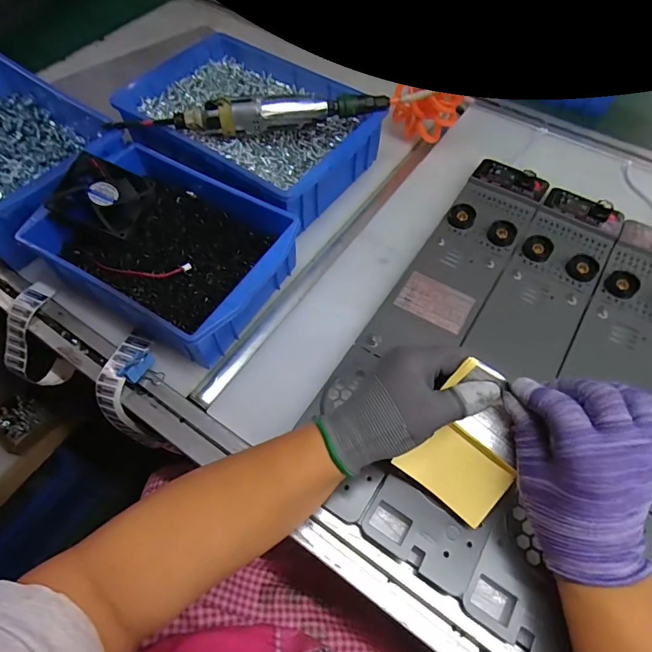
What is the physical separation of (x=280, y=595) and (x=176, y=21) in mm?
907

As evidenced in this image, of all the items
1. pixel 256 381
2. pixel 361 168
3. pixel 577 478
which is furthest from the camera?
pixel 361 168

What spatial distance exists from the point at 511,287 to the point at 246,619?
1.556 ft

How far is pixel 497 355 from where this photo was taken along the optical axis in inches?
17.08

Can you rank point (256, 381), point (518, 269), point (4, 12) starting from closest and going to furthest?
point (256, 381), point (518, 269), point (4, 12)

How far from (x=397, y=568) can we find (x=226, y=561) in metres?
0.140

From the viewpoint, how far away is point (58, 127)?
1.839 ft

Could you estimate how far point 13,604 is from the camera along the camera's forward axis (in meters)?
0.254

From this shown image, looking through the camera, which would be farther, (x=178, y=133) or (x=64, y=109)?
(x=64, y=109)

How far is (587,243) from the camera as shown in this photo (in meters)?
0.498

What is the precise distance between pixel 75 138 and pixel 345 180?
1.166 feet

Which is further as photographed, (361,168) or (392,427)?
(361,168)

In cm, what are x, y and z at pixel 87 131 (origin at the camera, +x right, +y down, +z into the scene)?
(-31.8, -25.8, 57.5)

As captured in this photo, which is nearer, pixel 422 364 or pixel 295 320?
pixel 422 364

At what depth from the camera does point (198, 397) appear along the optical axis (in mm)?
447

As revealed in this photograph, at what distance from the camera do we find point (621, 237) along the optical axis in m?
0.500

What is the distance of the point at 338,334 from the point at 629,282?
0.314m

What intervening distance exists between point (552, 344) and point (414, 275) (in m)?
0.158

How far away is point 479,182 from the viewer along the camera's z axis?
54.6cm

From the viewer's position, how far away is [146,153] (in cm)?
49.8

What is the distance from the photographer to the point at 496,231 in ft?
1.657

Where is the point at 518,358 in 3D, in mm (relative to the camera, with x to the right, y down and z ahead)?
(194, 33, 434)

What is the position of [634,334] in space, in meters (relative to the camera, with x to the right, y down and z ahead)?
(0.314, 0.008, 0.440)
